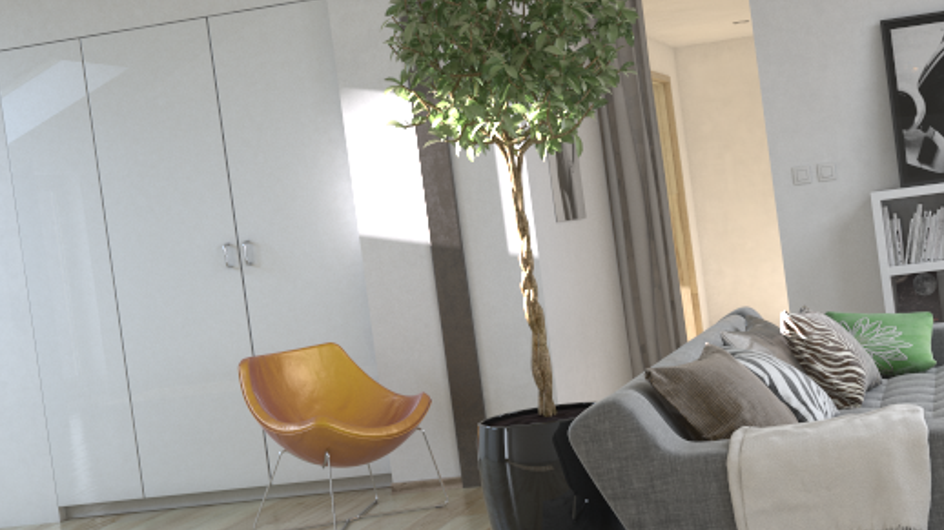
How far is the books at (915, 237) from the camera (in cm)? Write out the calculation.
Endpoints: (917, 204), (913, 264)
Real size ≈ 27.1 cm
Size in the image = √((917 - 913)² + (264 - 204)²) = 60 px
Focal length ≈ 1620 px
Distance from the camera = focal length × real size / size in the image = 1620 × 27.1 / 60 = 731.7 cm
